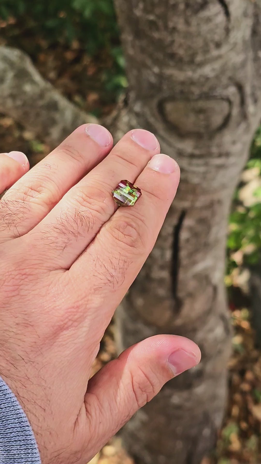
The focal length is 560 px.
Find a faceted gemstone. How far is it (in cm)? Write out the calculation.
Location: (126, 194)
Edge pixels: (112, 194), (141, 193)
Span in the image = sqrt((141 - 112)^2 + (194 - 193)^2) = 29 px
Real span: about 1.5 cm
Depth = focal length * real span / span in the image = 560 * 1.5 / 29 = 29.0 cm
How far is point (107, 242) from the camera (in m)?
0.285
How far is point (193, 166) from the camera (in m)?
0.320
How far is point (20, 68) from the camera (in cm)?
33.8
